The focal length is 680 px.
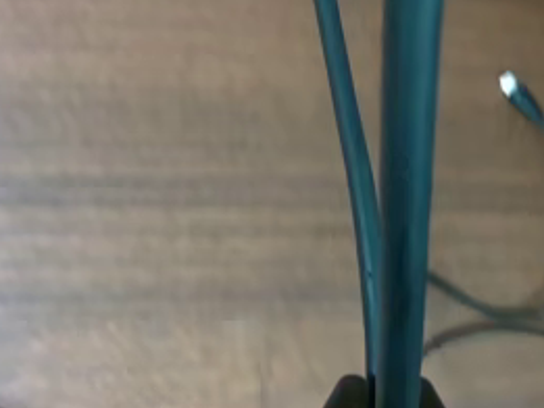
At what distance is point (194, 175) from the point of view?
0.310 metres

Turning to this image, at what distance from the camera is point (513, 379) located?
0.311m

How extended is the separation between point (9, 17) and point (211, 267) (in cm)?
14.0

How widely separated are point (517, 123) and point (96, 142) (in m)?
0.204

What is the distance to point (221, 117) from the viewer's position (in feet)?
1.036

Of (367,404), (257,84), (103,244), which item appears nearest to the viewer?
(367,404)

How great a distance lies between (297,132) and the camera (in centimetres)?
31.9

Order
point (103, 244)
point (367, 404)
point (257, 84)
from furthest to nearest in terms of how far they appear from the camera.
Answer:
point (257, 84)
point (103, 244)
point (367, 404)

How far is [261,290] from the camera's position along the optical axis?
30.4 centimetres

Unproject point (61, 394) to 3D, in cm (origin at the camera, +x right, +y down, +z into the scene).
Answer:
(-8.0, 7.4, 28.7)

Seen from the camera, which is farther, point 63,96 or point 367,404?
point 63,96

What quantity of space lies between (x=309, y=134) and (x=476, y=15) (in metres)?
0.116

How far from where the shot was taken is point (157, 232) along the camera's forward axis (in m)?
0.303

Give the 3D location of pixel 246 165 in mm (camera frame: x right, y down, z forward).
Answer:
(-10, -18, 314)

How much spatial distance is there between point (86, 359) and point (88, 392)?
0.013 m

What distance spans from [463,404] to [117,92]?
21.0 centimetres

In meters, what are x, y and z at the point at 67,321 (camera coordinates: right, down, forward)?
(-0.080, 0.047, 0.292)

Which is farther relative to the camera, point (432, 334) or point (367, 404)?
point (432, 334)

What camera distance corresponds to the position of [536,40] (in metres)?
0.347

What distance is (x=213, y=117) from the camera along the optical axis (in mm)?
316

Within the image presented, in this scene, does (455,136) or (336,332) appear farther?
(455,136)

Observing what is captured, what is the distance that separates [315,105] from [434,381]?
0.140 metres

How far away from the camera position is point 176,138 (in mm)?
312
